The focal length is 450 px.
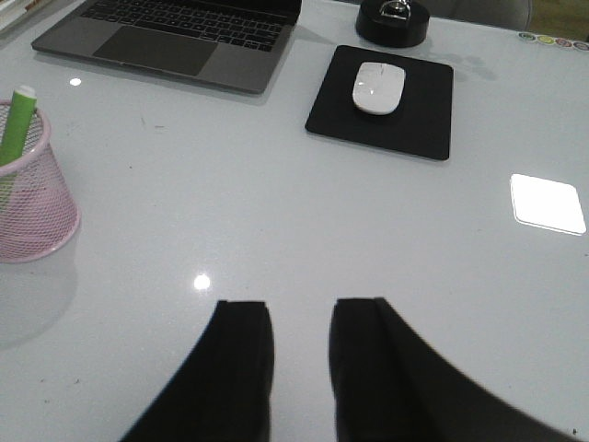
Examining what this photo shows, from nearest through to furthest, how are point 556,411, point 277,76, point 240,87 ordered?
point 556,411 < point 240,87 < point 277,76

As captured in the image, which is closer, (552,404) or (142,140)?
(552,404)

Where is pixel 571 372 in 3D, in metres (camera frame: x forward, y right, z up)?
(0.344, 0.211, -0.122)

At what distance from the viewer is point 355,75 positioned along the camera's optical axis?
0.599 meters

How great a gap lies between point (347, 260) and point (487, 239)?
0.138 meters

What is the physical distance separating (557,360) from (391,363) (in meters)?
0.331

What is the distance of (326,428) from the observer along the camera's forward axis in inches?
11.98

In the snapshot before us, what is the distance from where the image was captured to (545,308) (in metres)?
0.381

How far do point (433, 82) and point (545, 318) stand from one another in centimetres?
34.4

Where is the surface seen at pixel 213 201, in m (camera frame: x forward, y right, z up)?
(0.433, -0.075, 0.009)

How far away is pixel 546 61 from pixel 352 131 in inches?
14.02

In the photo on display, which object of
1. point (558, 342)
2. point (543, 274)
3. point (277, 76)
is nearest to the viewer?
point (558, 342)

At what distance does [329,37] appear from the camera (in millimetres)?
666

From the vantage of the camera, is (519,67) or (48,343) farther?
(519,67)

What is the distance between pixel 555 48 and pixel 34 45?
0.732 metres

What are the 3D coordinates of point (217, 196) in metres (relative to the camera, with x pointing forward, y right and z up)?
(0.438, -0.072, 0.014)

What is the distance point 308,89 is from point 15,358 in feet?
1.372

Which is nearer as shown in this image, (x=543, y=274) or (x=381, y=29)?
(x=543, y=274)

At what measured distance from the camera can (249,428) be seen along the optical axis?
0.225 feet

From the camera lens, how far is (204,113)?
1.714ft

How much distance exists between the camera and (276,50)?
0.611 meters

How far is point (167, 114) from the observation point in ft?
1.692

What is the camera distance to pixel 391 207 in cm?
44.5
